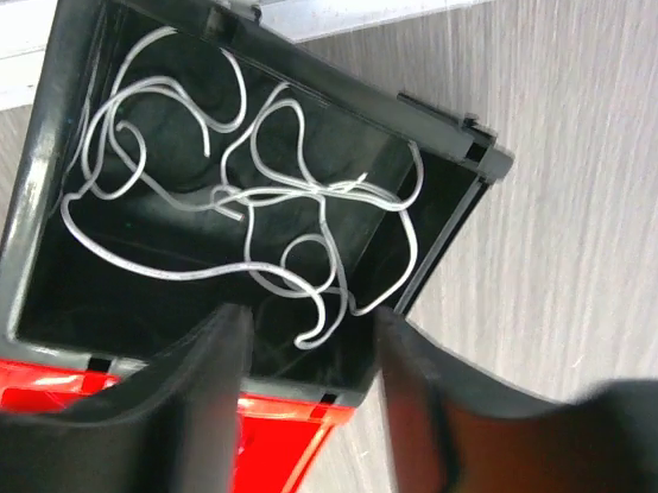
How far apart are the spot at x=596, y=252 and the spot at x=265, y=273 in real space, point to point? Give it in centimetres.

23.0 centimetres

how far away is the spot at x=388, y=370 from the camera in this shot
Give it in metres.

0.113 metres

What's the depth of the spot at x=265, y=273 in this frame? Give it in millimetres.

244 millimetres

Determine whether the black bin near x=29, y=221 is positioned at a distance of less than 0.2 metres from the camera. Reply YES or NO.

YES

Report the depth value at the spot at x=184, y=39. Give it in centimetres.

18.4 centimetres

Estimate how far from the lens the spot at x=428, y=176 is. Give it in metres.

0.227 metres

